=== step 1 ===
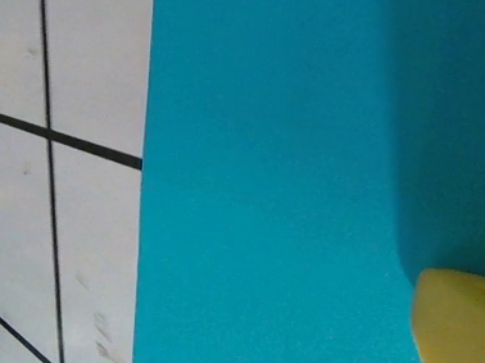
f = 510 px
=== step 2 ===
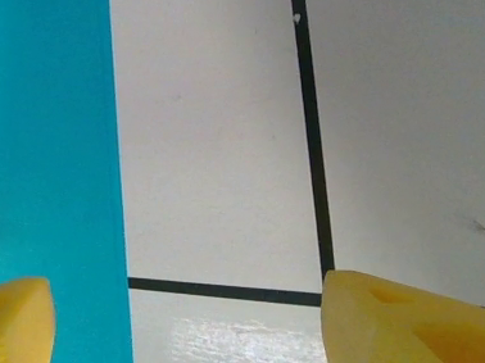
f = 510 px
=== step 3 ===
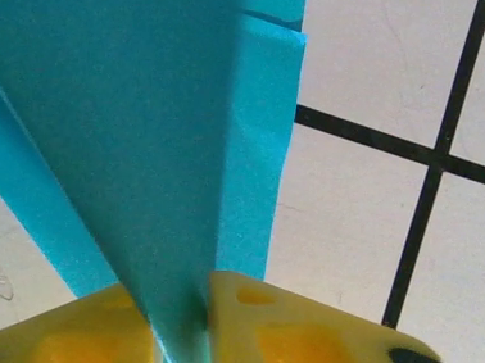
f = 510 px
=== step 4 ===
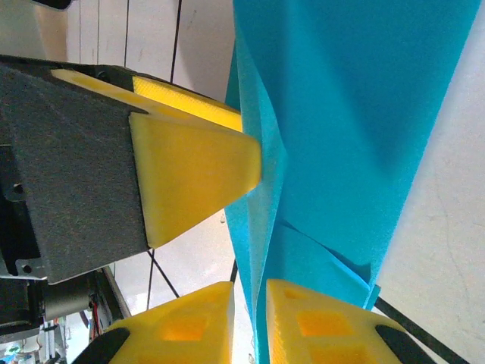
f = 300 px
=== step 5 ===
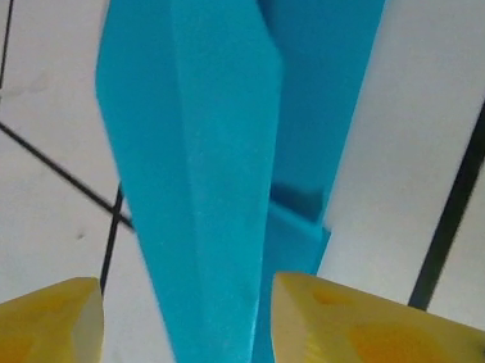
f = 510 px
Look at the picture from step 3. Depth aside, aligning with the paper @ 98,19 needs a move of 2 cm left and 5 cm up.
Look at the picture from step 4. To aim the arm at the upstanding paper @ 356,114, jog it 3 cm right and 5 cm up.
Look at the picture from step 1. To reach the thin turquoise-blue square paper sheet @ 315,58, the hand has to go right.
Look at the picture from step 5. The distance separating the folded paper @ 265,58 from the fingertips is 6 cm.
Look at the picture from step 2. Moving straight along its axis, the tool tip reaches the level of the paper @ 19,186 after 9 cm.
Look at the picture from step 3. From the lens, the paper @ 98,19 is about 9 cm away.
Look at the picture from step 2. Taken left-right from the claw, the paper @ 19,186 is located 6 cm left.
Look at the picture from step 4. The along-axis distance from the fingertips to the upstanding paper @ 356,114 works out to 3 cm.
